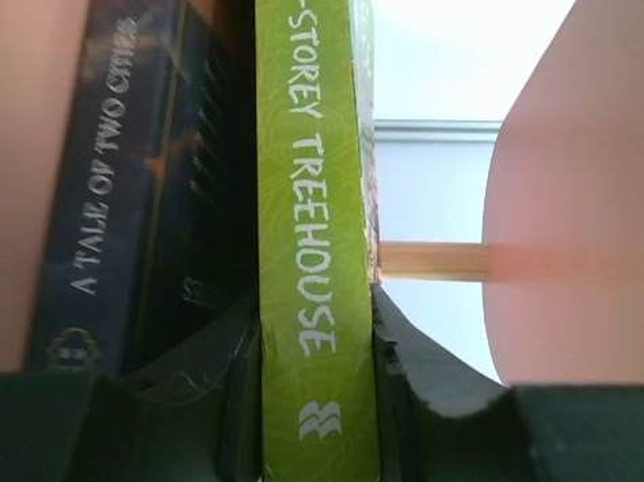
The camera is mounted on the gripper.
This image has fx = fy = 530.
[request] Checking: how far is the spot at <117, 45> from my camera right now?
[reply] It's about 11.0 cm away.
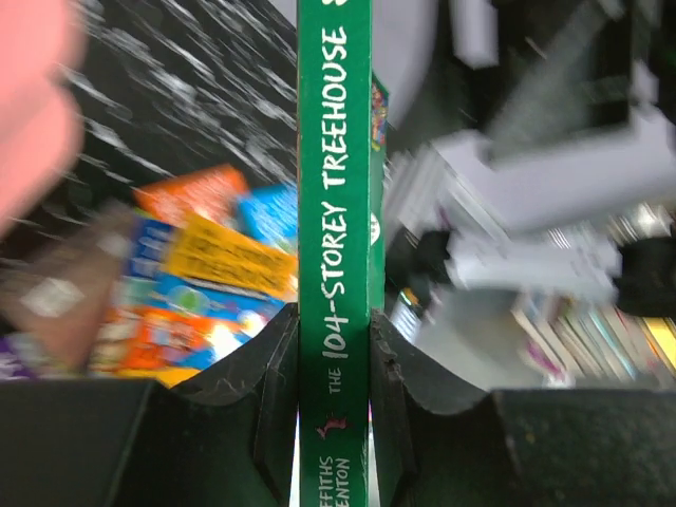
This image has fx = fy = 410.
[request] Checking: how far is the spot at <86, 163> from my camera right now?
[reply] It's about 48.2 cm away.
